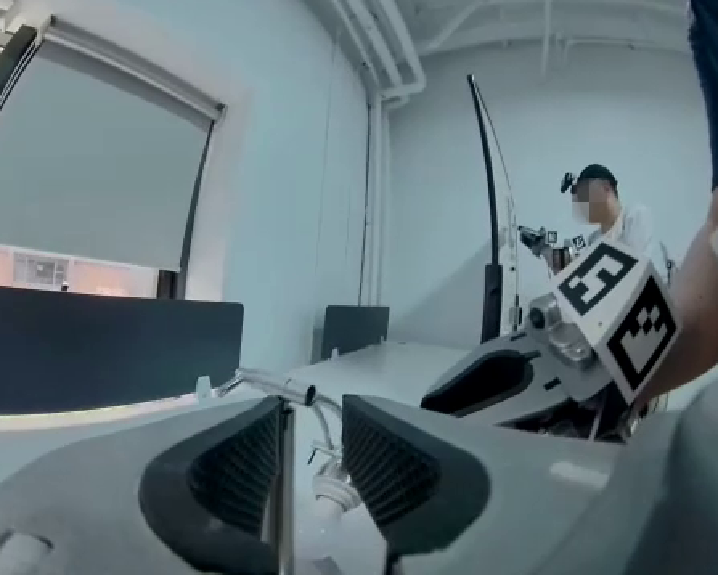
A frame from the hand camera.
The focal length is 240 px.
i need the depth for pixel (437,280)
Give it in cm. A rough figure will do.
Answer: 170 centimeters
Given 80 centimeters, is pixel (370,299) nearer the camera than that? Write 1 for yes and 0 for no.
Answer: 0
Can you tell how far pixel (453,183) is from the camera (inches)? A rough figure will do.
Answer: 68 inches
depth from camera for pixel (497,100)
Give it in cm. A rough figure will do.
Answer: 163 centimeters
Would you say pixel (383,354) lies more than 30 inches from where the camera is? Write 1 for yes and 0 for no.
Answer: 1
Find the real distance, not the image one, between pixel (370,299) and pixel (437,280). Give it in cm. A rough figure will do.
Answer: 50 centimeters
